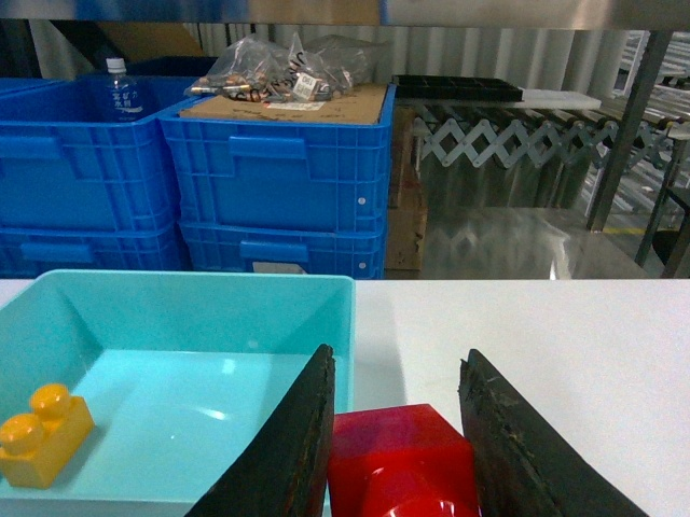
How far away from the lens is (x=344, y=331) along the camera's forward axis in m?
0.447

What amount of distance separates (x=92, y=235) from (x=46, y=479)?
1.288 feet

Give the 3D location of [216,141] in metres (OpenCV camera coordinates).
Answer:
(-0.185, -0.175, 0.592)

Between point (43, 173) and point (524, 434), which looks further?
point (43, 173)

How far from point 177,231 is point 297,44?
39.7 centimetres

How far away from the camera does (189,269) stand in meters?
0.725

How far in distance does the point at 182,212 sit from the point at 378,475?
2.093ft

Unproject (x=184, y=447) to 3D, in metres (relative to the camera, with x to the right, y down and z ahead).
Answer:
(-0.143, 0.154, 0.372)

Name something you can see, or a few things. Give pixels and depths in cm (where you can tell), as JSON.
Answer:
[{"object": "folding lattice barrier", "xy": [507, 134], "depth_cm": 145.4}, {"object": "white table", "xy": [561, 345]}, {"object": "red block", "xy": [401, 462], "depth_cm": 8.3}, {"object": "blue box", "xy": [184, 310]}]

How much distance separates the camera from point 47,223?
62.7 centimetres

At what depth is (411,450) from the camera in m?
0.084

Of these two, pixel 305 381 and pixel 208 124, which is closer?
pixel 305 381

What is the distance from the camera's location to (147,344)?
47.1 centimetres

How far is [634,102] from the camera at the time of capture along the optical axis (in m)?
1.165

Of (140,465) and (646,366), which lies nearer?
(140,465)

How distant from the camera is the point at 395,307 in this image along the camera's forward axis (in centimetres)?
56.2

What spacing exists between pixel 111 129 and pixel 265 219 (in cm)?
22.7

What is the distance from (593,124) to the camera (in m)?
1.467
